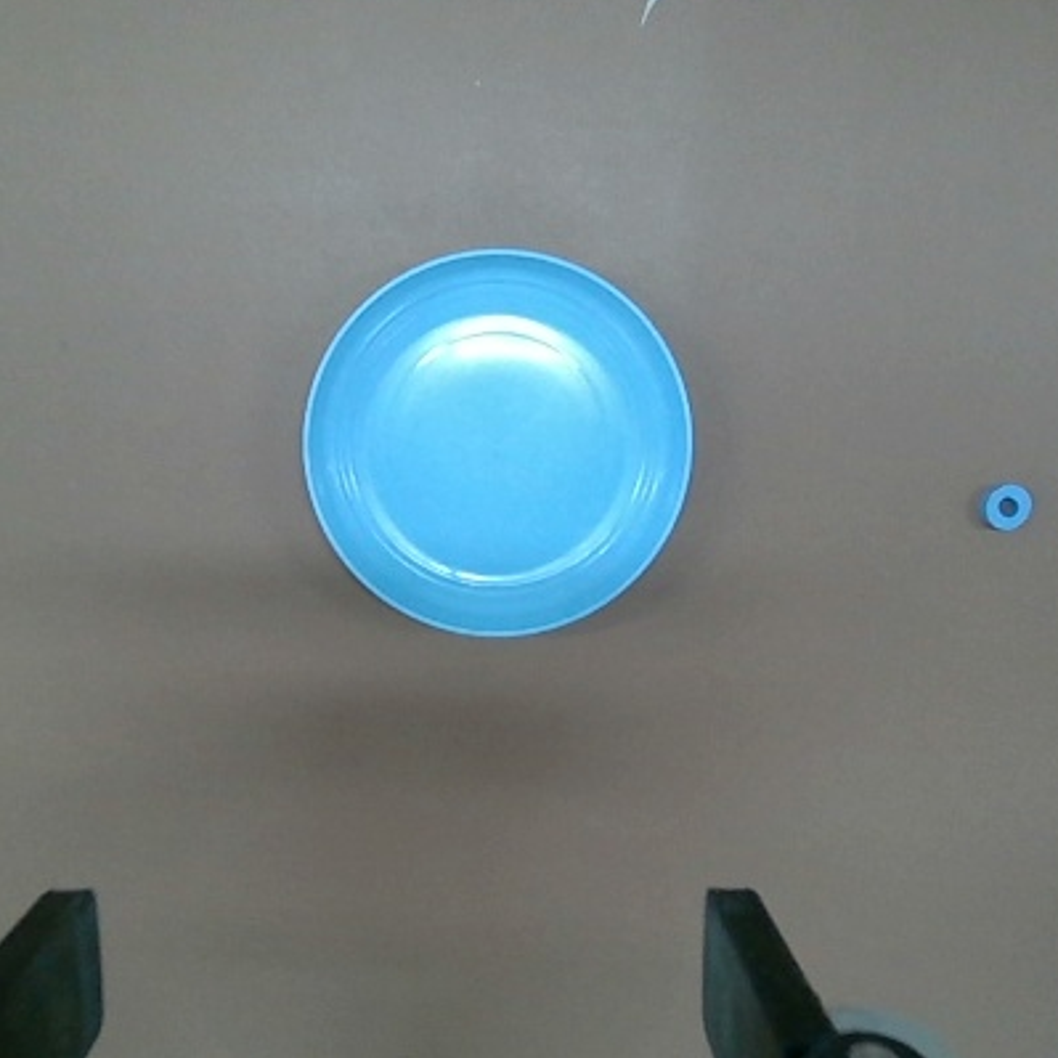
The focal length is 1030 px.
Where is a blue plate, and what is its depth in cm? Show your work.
Position in the image: (499, 412)
Endpoints: (498, 250), (498, 635)
Apparent span = 635 - 250 = 385 px
Physical span ≈ 19.7 cm
Depth = focal length * physical span / apparent span = 1030 * 19.7 / 385 = 52.7 cm
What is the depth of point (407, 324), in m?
0.528
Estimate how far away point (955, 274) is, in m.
0.540
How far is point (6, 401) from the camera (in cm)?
54.0
